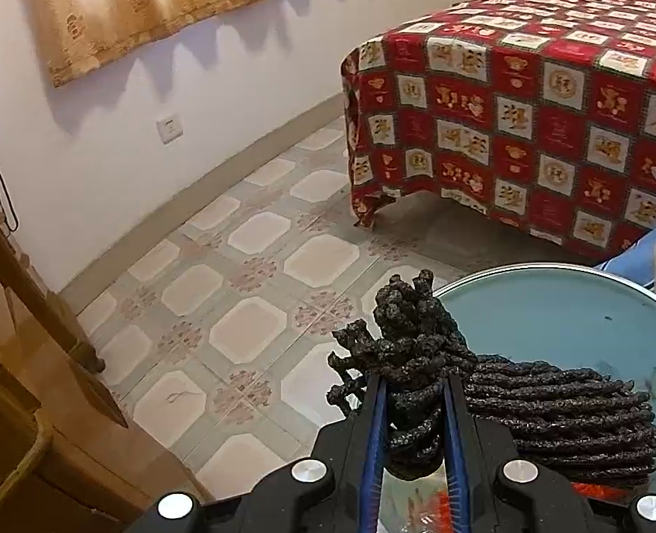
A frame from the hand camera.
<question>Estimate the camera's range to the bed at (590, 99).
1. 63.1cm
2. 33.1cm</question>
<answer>1.</answer>
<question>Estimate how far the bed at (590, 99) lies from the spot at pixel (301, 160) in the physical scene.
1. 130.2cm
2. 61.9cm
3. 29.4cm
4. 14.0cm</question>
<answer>1.</answer>
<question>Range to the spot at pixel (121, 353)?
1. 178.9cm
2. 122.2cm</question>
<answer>2.</answer>
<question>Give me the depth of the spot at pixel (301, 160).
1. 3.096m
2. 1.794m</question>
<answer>2.</answer>
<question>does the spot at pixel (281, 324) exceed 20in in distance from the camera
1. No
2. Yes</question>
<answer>2.</answer>
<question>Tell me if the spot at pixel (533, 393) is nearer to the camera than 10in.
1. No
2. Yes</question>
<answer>2.</answer>
